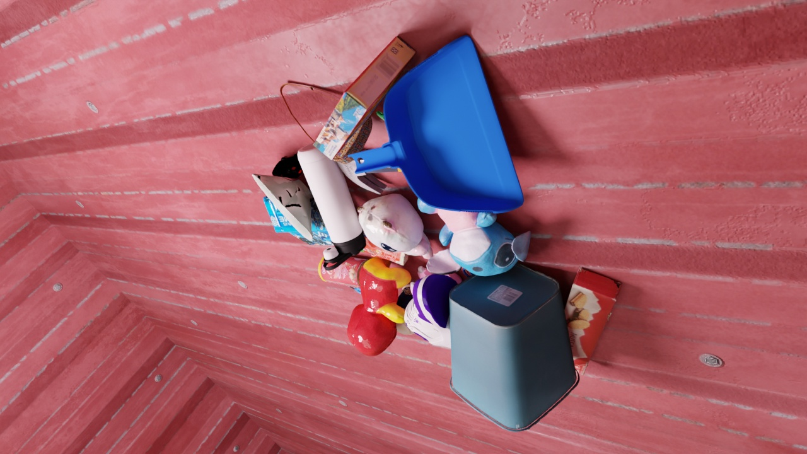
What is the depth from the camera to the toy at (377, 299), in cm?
123.1
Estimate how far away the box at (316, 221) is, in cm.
126.0
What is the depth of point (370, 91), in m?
0.82
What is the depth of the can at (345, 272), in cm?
132.8
